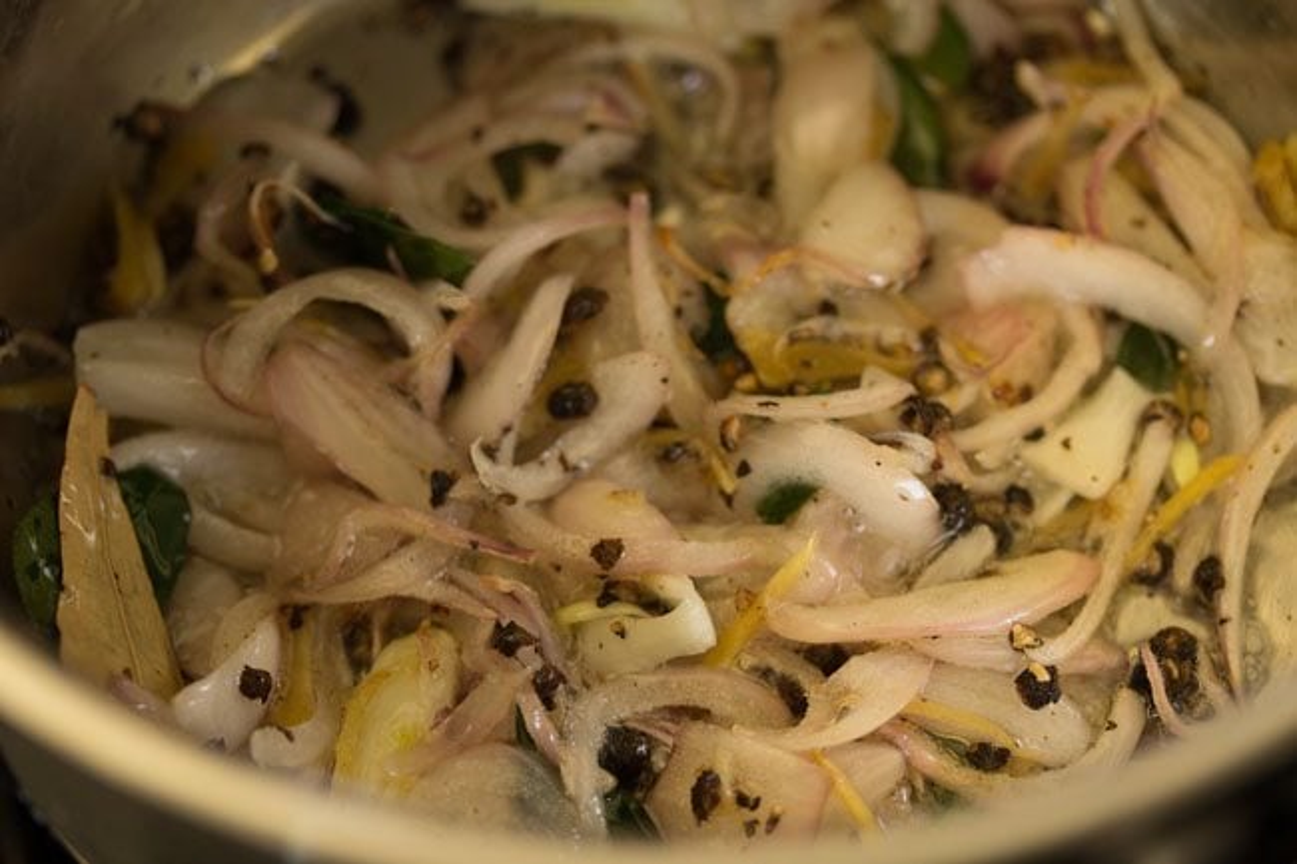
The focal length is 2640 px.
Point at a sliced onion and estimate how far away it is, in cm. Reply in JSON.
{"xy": [948, 605], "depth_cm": 29.3}
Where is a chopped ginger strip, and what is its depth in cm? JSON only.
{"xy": [759, 609], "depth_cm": 29.2}
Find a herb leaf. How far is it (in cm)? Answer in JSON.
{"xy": [396, 240], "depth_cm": 32.6}
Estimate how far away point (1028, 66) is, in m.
0.342
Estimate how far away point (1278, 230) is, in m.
0.326
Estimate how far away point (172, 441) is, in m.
0.316
